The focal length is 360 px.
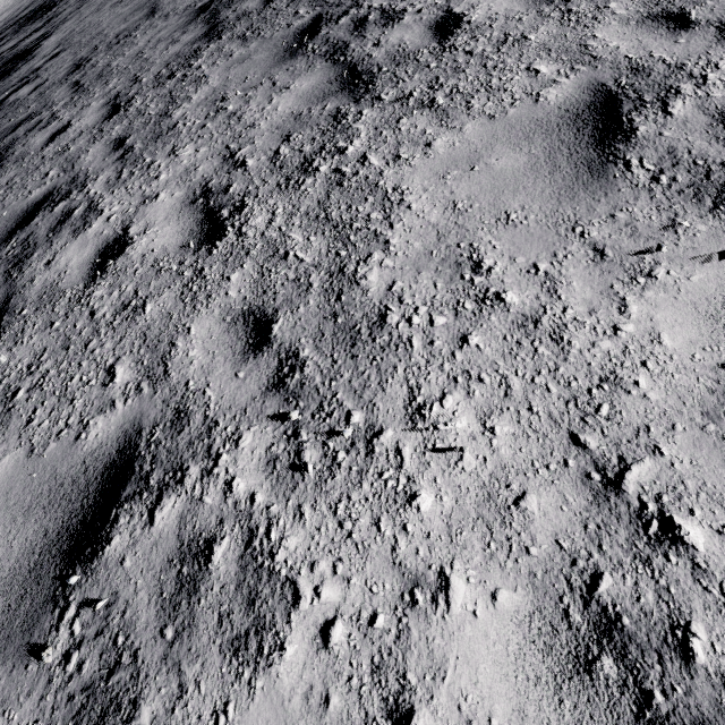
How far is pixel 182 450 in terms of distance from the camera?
2098 millimetres

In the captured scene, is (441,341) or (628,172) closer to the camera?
(441,341)

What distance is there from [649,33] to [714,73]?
744 millimetres

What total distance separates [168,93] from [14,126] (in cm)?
398

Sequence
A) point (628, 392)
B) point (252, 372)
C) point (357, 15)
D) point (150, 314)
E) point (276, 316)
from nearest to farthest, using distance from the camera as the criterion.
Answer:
point (628, 392) → point (252, 372) → point (276, 316) → point (150, 314) → point (357, 15)

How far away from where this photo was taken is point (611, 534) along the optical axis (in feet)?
4.92

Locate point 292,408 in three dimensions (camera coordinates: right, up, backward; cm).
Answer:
(-40, -26, -206)

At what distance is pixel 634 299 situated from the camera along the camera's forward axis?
193cm

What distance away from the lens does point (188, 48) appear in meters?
5.91

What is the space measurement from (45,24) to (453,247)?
1997 centimetres

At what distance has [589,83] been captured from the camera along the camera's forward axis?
280cm

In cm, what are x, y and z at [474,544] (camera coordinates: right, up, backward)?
(48, -79, -157)

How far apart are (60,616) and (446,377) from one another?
230cm

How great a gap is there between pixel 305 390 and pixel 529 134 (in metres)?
2.50

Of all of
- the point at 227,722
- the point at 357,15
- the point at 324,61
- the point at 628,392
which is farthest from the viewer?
the point at 357,15

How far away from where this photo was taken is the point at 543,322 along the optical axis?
1.98 m

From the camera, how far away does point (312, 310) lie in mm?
2383

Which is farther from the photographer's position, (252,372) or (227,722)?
(252,372)

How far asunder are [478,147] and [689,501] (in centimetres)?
258

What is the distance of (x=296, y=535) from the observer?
1.74 metres

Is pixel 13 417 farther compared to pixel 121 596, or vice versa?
pixel 13 417

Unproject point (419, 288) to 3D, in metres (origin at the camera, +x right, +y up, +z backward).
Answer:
(0.36, 0.46, -2.26)

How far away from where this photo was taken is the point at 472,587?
150 cm
